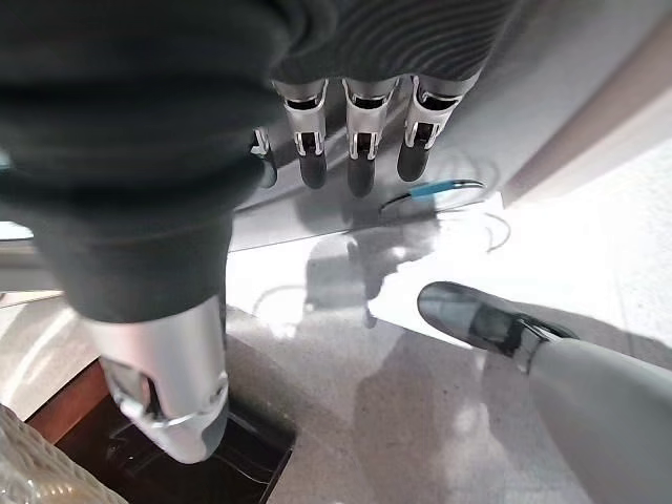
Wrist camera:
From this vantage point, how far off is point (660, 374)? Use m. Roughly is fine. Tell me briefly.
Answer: About 0.18 m from the camera.
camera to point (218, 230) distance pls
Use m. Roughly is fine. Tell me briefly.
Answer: Around 0.06 m.
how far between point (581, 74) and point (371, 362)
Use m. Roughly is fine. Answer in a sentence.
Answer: My estimate is 0.45 m.
